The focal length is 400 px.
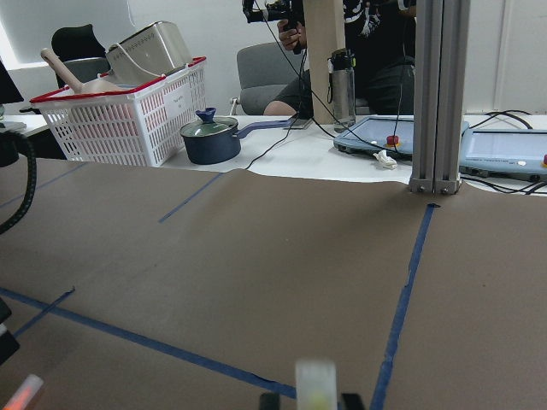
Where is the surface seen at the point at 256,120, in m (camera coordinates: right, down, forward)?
(-0.064, -0.301, 1.436)

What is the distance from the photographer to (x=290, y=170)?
1012mm

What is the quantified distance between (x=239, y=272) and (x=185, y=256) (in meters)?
0.097

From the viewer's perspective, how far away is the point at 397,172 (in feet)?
2.983

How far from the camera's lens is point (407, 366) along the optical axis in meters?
0.347

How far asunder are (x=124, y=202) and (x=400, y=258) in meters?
0.510

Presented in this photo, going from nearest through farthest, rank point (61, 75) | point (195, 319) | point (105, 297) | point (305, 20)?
point (195, 319) → point (105, 297) → point (61, 75) → point (305, 20)

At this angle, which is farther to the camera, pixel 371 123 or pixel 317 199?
pixel 371 123

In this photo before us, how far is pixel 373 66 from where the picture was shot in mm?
1554

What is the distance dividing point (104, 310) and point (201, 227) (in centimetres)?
19.1

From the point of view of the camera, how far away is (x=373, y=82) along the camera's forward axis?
152.5cm

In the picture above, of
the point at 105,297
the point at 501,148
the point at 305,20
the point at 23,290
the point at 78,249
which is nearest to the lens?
the point at 105,297

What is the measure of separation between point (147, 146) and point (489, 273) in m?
0.899

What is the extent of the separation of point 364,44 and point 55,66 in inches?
42.45

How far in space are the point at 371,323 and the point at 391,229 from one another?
0.174 m

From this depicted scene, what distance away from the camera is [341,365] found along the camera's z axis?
1.174 feet

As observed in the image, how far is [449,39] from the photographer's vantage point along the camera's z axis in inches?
19.07

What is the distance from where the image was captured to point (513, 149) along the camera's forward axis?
2.813ft

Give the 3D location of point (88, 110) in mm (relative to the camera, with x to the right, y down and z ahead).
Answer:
(-495, -248, 1051)

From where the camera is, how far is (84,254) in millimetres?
594

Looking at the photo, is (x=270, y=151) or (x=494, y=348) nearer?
(x=494, y=348)

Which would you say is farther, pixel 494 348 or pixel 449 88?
pixel 449 88

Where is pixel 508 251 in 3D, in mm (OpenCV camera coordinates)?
(273, 56, 462)
